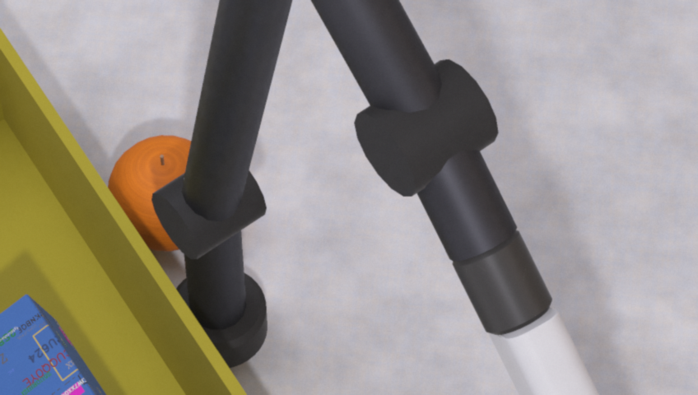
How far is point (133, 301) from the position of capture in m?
1.915

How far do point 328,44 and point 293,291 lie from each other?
8.61 inches

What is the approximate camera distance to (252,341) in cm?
190.1

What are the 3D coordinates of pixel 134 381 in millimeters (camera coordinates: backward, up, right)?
(-1910, -129, -151)

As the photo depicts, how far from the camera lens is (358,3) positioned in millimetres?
1387

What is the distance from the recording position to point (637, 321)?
6.360ft

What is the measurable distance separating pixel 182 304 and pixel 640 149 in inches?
15.86

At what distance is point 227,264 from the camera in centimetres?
182.6

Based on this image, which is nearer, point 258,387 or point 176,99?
point 258,387

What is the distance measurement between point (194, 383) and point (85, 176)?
0.160 metres

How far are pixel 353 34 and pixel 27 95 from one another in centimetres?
56.4

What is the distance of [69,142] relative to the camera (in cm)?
187.7

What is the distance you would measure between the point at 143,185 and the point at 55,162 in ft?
0.227

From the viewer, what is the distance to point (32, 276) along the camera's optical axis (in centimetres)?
195.6

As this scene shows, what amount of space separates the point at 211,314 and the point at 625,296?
0.990 ft

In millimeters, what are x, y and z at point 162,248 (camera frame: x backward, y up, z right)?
(-1937, -36, -133)

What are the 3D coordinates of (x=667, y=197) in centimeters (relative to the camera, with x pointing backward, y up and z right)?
(-199.4, 0.0, 23.4)

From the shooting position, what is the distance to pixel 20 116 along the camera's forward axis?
1970mm

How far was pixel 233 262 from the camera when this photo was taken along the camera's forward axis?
1.830 m
